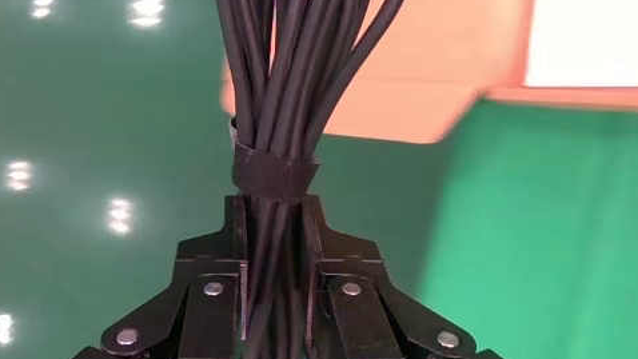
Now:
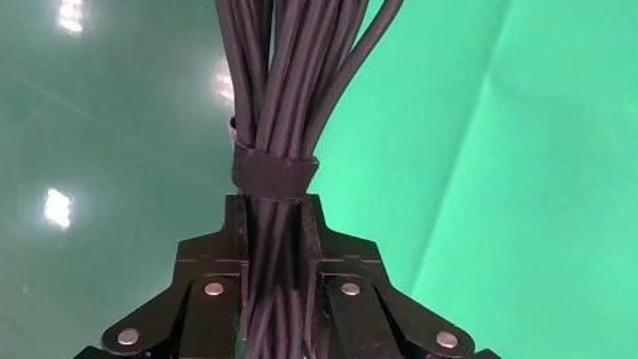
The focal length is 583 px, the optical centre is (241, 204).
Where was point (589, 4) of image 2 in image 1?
[636, 345]
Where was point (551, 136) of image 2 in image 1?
out of view
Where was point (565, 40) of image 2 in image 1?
out of view
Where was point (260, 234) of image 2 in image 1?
on the gripper
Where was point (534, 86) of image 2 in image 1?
out of view
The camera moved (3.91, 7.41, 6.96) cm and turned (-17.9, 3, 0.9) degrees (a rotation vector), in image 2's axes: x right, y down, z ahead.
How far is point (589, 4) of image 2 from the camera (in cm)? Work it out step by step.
Same point in image 1: (636, 345)
Lens distortion: small
Without the rotation = (636, 345) rotated by (17.9, -3, -0.9) degrees = (585, 153)
Shift in y = 153 − 4 = 149 px
Pixels from centre = 153 − 204 = -51 px
Depth = (focal length × move down − pixels from centre × move ahead) / shift = (583 × 7.41 − (-51) × 6.96) / 149 = (4320.03 − (-354.96)) / 149 = 4674.99 / 149 = 31.4 cm
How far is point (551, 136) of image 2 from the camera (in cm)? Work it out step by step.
Same point in image 1: out of view, so can't triangulate
Depth ≈ 33.2 cm
